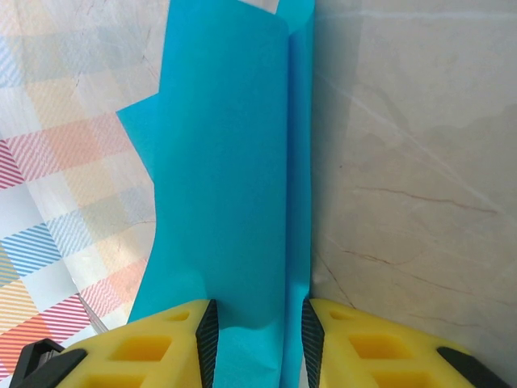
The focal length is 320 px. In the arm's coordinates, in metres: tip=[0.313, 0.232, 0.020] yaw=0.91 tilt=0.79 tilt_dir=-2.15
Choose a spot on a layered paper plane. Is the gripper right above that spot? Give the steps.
Layered paper plane: pixel (226, 162)
Where the gripper would land: (259, 314)
Error right in the picture ≈ -0.008 m
Error up in the picture ≈ 0.047 m
Picture right, in the arm's axes = (cos(yaw), sin(yaw)) = (cos(0.91), sin(0.91)) = (0.614, 0.790)
Picture up, in the arm's axes = (-sin(yaw), cos(yaw)) = (-0.790, 0.614)
Move = error right × picture right + error up × picture up = -0.008 × (0.614, 0.790) + 0.047 × (-0.790, 0.614) = (-0.042, 0.023) m
New position = tip + move = (0.313, 0.232) + (-0.042, 0.023) = (0.271, 0.255) m
Length of the move = √((-0.042)² + 0.023²) = 0.048 m
Lined up (within 0.02 m)? 0.048 ≥ 0.02, so no
